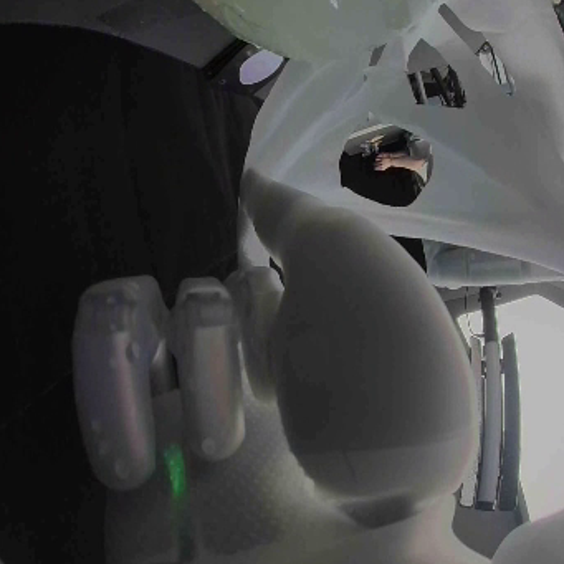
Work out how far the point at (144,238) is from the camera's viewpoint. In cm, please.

approx. 46.6 centimetres

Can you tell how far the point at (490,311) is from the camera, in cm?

approx. 48.0 centimetres

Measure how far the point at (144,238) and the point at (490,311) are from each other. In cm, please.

approx. 95.1 centimetres

